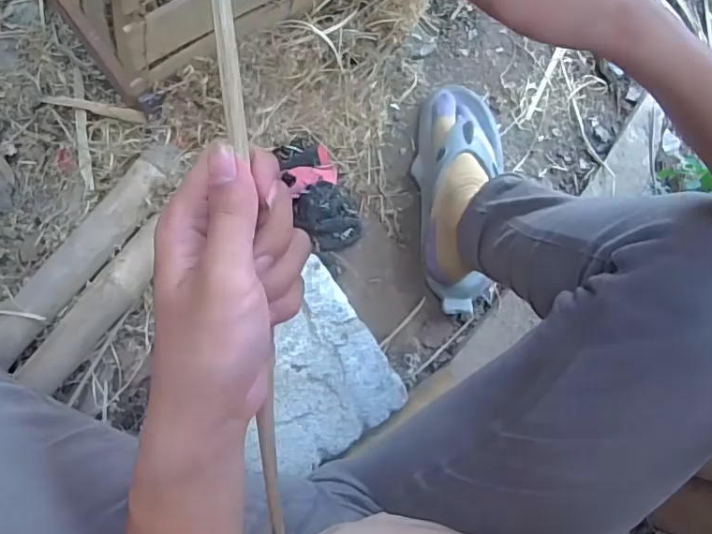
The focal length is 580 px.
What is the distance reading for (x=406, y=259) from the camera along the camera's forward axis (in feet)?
2.410

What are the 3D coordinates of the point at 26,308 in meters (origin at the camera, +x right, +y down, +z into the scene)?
(-0.356, 0.042, 0.553)

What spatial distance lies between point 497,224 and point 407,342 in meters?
0.227

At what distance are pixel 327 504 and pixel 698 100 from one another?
1.344ft

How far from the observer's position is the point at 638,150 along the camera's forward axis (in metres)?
0.858

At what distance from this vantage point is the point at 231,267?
0.221 metres

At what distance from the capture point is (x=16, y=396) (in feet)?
0.925

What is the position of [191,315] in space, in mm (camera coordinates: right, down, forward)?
(-65, 19, 221)

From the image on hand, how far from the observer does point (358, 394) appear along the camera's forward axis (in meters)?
0.597

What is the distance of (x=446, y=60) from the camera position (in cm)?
81.1

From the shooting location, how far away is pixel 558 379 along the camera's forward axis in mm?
333

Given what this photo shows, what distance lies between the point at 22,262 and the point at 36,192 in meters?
0.090

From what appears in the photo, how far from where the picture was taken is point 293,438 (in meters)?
0.568

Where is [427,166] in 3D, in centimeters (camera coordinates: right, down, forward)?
(9.2, -12.7, 72.4)

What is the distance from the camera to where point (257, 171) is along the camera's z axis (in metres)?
0.246

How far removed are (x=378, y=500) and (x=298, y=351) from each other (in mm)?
184
